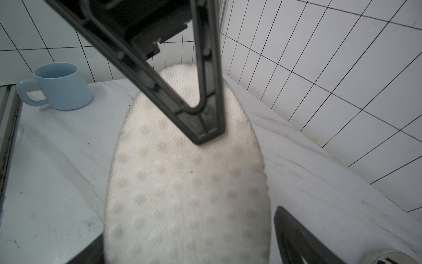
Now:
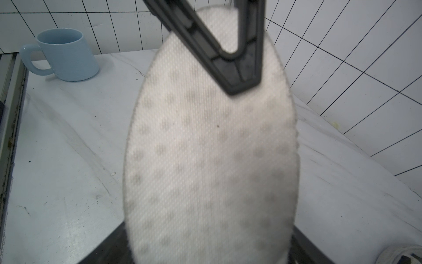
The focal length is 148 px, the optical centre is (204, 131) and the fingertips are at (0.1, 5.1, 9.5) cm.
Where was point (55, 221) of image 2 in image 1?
[45, 254]
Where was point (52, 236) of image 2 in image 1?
out of view
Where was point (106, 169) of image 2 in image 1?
[99, 195]
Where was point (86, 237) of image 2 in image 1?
out of view
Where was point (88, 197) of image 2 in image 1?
[80, 226]
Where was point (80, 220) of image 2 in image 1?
[72, 250]
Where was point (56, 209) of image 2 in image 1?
[47, 241]
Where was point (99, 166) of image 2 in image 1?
[92, 193]
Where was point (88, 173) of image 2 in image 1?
[81, 200]
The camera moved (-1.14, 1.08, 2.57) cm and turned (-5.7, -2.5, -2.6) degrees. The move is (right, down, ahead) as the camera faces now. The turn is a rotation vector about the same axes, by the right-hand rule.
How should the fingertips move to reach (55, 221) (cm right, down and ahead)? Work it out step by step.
Same point in image 1: (45, 254)
Lens distortion: small
Corrected for the turn = (45, 254) rotated by (5.7, 2.5, 2.6) degrees = (64, 220)
Disparity in x = 64 − 55 = 9 px, too small to triangulate
Depth ≈ 20.9 cm
Right of the camera ≈ -21.2 cm
Down from the camera ≈ 11.9 cm
From the fingertips = (right, down, depth) − fingertips = (-21.2, 11.9, 20.9) − (0.1, 5.1, 9.5) = (-21.3, 6.8, 11.4) cm
Between the fingers? no
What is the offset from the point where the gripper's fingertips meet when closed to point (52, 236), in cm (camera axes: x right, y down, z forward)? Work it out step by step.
Same point in image 1: out of view, so can't triangulate
Depth ≈ 19.9 cm
Right of the camera ≈ -20.6 cm
Down from the camera ≈ 13.2 cm
From the fingertips = (right, down, depth) − fingertips = (-20.6, 13.2, 19.9) − (0.1, 5.1, 9.5) = (-20.7, 8.1, 10.4) cm
Between the fingers? no
